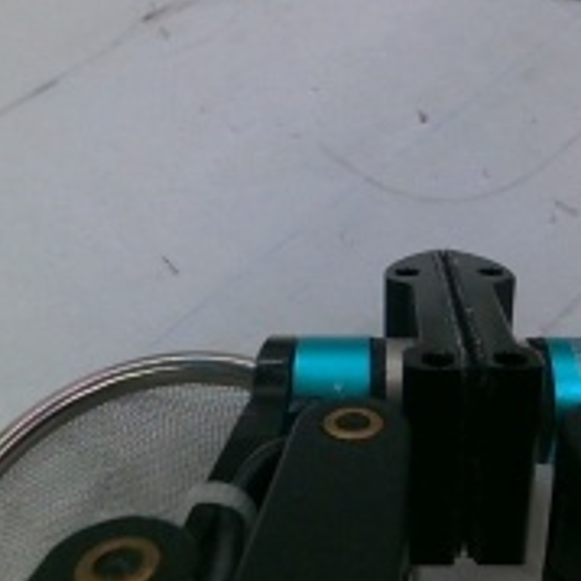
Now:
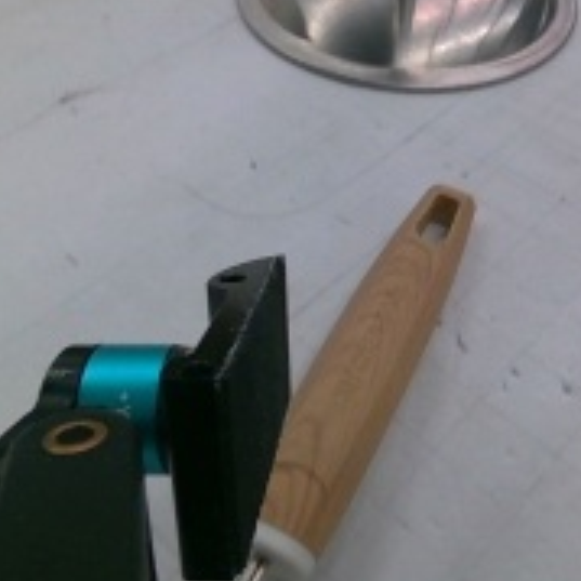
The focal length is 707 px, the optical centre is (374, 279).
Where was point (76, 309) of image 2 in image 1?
[179, 349]
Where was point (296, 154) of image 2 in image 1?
[484, 99]
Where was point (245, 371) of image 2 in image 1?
on the gripper
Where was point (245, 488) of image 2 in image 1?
on the gripper
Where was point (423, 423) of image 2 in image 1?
out of view
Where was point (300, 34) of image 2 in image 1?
out of view
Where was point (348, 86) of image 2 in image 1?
out of view
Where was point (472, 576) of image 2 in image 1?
out of view
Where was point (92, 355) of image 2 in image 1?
on the gripper
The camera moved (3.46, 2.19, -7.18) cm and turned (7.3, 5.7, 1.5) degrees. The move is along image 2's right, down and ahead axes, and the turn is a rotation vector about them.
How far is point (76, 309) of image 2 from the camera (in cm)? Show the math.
In image 1: (179, 349)
Lens distortion: small
With the camera's turn undone = (179, 349) rotated by (-7.3, -5.7, -1.5) degrees = (99, 452)
Parallax in y = 452 - 309 = 143 px
Pixels from centre = 452 - 279 = 173 px
Depth = (focal length × move down - pixels from centre × move ahead) / parallax = (707 × 2.19 - 173 × (-7.18)) / 143 = (1548.33 - (-1242.14)) / 143 = 2790.47 / 143 = 19.5 cm
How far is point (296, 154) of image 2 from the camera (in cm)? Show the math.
In image 1: (484, 99)
Lens distortion: small
With the camera's turn undone = (484, 99) rotated by (-7.3, -5.7, -1.5) degrees = (408, 192)
Parallax in x = 408 - 296 = 112 px
Pixels from centre = 408 - 374 = 34 px
Depth = (focal length × move right - pixels from centre × move ahead) / parallax = (707 × 3.46 - 34 × (-7.18)) / 112 = (2446.22 - (-244.12)) / 112 = 2690.34 / 112 = 24.0 cm
